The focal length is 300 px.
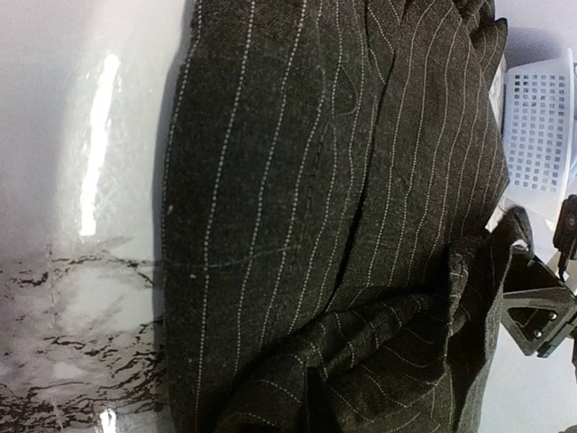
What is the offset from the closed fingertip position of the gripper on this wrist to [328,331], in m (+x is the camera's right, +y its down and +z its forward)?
(0.011, -0.016, 0.006)

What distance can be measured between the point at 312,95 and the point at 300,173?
0.064 feet

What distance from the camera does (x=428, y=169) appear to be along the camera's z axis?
0.115 meters

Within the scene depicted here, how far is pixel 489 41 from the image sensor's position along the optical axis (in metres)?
0.161

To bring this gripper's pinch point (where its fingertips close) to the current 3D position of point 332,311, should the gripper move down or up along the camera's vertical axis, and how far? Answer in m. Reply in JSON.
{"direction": "up", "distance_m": 0.021}

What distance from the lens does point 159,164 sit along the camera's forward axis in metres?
0.061

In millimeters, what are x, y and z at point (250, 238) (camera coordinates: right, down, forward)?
(-10, 4, 70)

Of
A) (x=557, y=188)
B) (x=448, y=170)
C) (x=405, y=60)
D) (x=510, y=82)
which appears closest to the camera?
(x=405, y=60)

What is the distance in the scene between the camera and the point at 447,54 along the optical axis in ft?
0.363

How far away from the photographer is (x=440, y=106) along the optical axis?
4.45 inches

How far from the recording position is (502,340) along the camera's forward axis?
59.9 cm

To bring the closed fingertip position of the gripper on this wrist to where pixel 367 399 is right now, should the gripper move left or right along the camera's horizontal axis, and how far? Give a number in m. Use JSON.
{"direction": "right", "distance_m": 0.026}

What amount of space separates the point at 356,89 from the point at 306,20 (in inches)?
1.17

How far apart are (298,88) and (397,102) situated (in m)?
0.053

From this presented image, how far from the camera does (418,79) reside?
0.106m

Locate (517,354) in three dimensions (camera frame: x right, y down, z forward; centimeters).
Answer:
(55.2, 32.6, 56.6)

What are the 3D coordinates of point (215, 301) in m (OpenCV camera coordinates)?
(-0.018, 0.018, 0.068)

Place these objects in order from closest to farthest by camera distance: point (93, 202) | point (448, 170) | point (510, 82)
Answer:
point (93, 202)
point (448, 170)
point (510, 82)

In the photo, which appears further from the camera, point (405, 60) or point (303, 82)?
point (405, 60)

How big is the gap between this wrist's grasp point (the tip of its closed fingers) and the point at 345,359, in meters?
0.019

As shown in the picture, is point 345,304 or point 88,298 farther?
point 345,304

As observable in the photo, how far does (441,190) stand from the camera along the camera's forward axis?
12.1 cm

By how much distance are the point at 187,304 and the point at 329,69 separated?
0.068 meters

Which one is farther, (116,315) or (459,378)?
(459,378)

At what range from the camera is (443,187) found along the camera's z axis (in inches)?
4.77

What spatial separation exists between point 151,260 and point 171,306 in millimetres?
12

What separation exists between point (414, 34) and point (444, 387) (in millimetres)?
154
